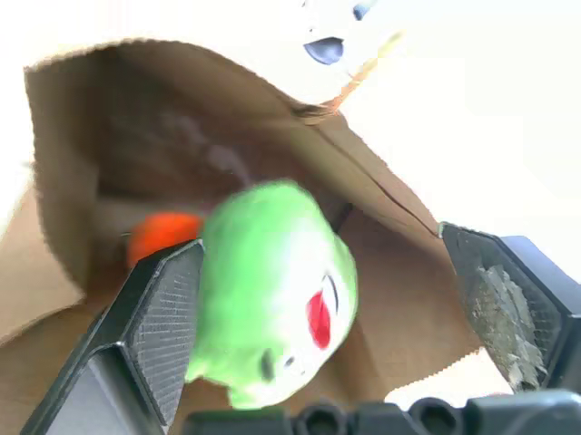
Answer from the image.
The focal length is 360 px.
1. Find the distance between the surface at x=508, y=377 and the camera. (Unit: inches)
3.0
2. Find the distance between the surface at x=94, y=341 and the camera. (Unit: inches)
2.4
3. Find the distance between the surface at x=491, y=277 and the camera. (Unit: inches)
3.1
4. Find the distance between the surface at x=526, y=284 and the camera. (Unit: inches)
2.7
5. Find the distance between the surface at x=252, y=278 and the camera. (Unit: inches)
4.9
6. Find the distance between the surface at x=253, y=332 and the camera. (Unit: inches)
4.3
